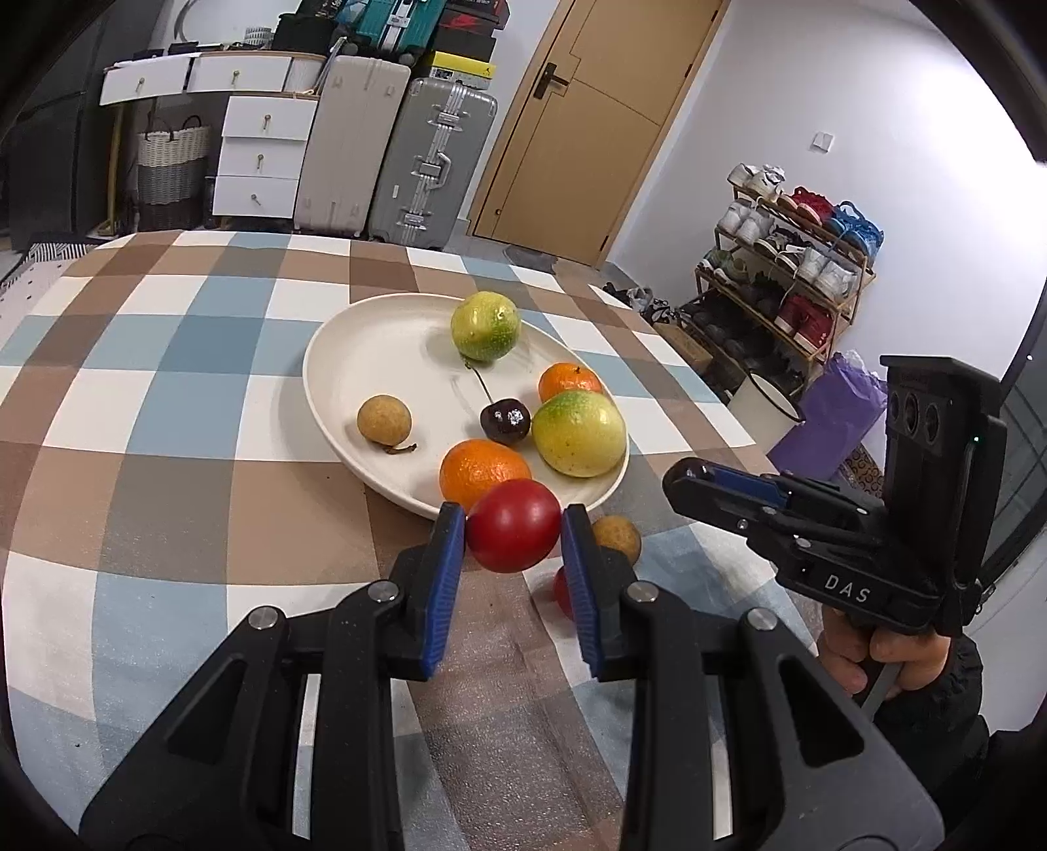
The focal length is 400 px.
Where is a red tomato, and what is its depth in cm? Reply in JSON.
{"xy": [514, 524], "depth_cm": 12.0}
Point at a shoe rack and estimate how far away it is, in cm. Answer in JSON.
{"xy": [786, 282], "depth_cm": 141.7}
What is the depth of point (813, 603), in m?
0.248
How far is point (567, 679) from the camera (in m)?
0.160
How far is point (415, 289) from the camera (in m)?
0.392
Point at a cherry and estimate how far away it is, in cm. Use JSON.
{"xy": [506, 423], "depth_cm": 24.9}
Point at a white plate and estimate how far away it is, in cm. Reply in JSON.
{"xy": [367, 354], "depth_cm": 27.5}
